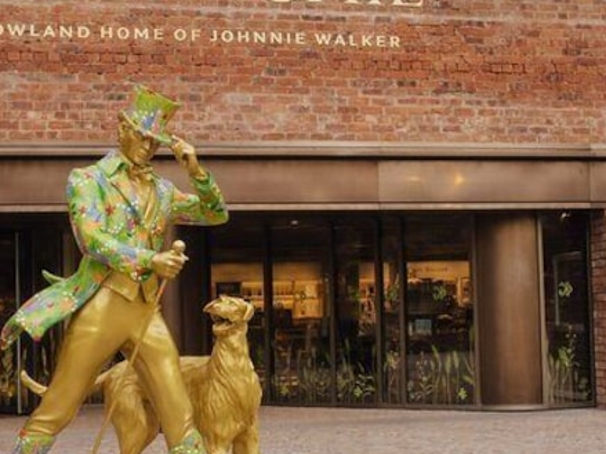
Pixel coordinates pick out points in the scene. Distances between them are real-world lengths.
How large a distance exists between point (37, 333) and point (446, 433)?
596 cm

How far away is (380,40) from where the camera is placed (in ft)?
38.3

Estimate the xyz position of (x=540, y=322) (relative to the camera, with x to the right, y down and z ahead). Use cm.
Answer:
(264, 106, 1213)

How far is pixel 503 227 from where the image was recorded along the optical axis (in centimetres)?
1210

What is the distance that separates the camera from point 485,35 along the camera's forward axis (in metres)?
11.9

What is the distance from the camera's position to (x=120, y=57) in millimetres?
11158

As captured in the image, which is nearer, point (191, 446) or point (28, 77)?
point (191, 446)

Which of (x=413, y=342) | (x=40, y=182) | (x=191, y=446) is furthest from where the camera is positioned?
(x=413, y=342)

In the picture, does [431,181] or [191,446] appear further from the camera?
[431,181]

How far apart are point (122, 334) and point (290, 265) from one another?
8472 millimetres

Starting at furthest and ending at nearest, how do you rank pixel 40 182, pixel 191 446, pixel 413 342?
pixel 413 342
pixel 40 182
pixel 191 446

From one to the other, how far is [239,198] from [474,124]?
2.66m

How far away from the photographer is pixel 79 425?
11728 millimetres

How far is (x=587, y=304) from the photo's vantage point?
483 inches

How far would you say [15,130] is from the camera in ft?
35.7

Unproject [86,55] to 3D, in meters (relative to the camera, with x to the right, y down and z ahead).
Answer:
(-2.19, -1.73, 11.08)

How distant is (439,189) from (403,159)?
0.51 meters

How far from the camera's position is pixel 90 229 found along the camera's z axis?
5144mm

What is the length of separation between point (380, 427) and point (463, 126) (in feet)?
10.9

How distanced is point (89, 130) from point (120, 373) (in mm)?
5768

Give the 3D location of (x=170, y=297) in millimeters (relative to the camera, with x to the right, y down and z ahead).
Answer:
(-1419, 755, 11727)

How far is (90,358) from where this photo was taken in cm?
525

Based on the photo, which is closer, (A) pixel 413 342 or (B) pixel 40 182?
(B) pixel 40 182
